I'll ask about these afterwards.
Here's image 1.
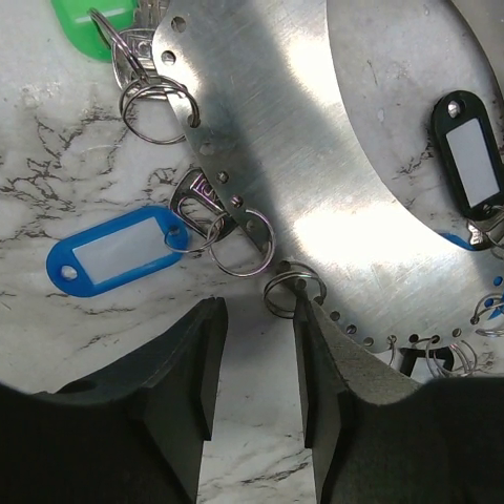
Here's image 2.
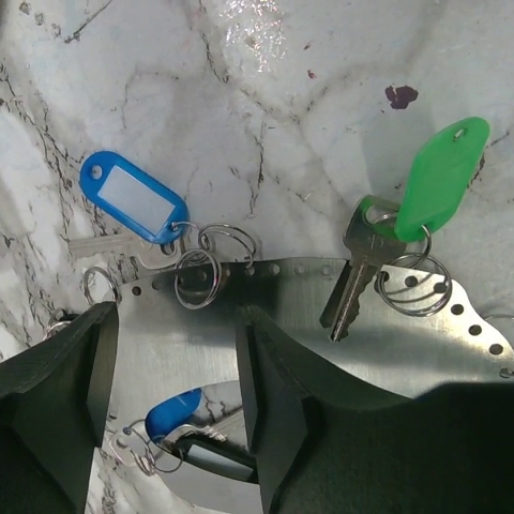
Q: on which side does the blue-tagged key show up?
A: left
